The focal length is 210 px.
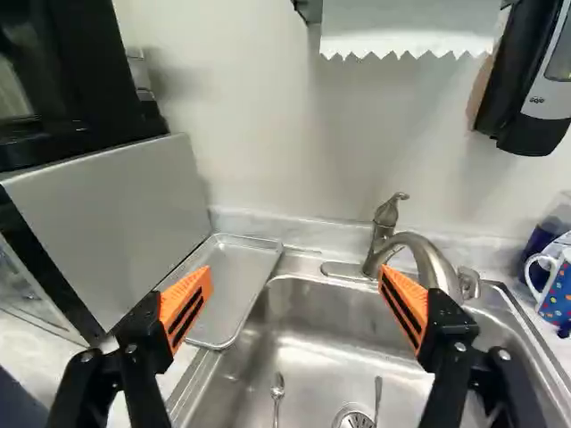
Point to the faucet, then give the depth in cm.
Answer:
[428, 259], 29.3 cm

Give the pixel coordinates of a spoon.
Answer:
(277, 392)

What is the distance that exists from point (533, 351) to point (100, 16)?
94.5 centimetres

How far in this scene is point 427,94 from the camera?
1.377ft

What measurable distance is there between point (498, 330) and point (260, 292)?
0.502 meters

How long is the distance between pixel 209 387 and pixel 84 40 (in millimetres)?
582

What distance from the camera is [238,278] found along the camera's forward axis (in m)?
0.543

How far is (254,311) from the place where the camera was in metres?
0.472

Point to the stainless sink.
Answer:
(317, 349)

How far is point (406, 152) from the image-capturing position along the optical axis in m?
0.482

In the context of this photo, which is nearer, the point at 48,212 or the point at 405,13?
the point at 405,13

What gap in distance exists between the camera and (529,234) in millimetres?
500

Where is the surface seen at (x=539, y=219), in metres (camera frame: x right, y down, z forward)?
(0.571, -0.009, 0.480)

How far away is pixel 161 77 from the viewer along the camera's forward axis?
0.526m

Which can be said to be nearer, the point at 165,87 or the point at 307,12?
the point at 307,12

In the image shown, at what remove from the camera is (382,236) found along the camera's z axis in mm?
458

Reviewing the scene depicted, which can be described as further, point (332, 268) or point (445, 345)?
point (332, 268)

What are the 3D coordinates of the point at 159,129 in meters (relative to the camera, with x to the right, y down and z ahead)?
(-0.299, -0.209, 0.471)

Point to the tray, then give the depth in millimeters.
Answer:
[234,281], 535 millimeters

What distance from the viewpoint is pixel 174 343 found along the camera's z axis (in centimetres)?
12.8

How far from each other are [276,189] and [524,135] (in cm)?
50.9
